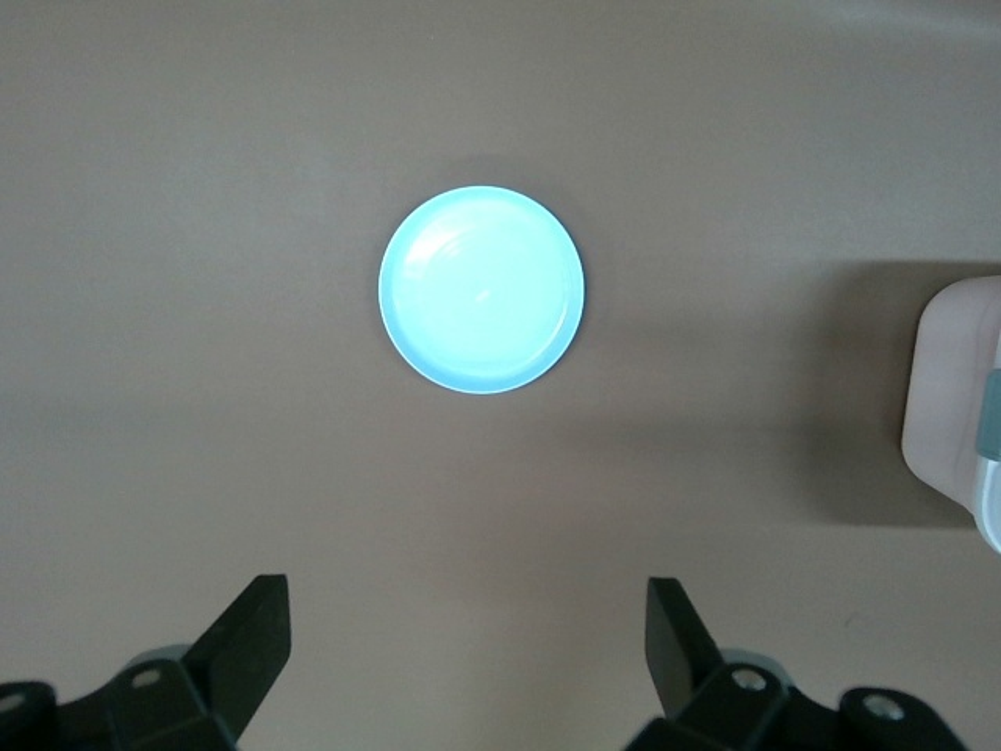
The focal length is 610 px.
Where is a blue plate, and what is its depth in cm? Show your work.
Pixel: (482, 288)
Edge pixels: (482, 186), (482, 393)
Size in pixels = 393 − 186 = 207 px
Physical size ≈ 18.5 cm
Distance = focal length × physical size ÷ size in pixels = 610 × 18.5 ÷ 207 = 54.5 cm
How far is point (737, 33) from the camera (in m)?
0.52
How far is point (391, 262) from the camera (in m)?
0.55
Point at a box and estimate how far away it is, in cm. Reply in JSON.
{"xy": [954, 407], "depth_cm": 48.8}
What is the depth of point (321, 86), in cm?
53.7
